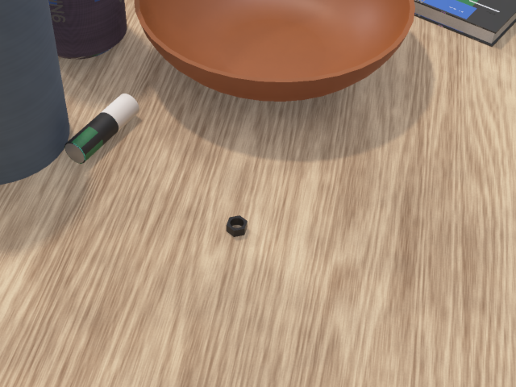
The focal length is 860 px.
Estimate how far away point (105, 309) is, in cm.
40.4
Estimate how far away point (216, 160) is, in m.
0.478
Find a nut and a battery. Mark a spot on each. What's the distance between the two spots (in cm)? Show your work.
Nut: at (236, 222), depth: about 44.3 cm
Battery: at (101, 128), depth: about 47.5 cm
Offset in the image plane: about 9.0 cm
Depth offset = 47.5 - 44.3 = 3.2 cm
Distance = sqrt(offset in the image plane^2 + depth offset^2) = sqrt(9.0^2 + 3.2^2) = 9.6 cm
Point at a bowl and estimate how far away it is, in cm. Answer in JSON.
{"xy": [276, 43], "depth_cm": 55.1}
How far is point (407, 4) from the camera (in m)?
0.519
